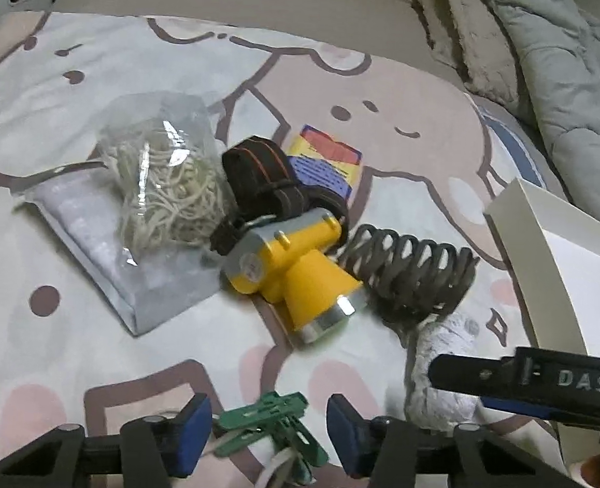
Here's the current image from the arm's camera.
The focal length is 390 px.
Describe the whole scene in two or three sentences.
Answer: Several small items lie together on a soft-looking cover printed with cartoon animal faces, including a headlamp with a strap, a dark coiled object, a green clip-like object and a clear bag of pale stringy loops. The edge of a white box or tray is on the right, and grey bedding is bunched up in the top right corner. Dark gripper fingers reach in from the bottom.
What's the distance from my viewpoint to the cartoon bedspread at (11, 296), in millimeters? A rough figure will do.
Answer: 186 mm
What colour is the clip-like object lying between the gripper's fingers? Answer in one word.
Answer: Green
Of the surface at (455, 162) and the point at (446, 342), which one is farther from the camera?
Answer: the surface at (455, 162)
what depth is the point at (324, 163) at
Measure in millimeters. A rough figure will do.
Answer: 323 mm
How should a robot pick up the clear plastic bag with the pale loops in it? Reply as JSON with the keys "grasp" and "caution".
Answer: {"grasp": "pinch a gathered fold of the plastic near the top of the bag", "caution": "lift slowly, as the thin plastic may slip or tear and the loops inside can shift"}
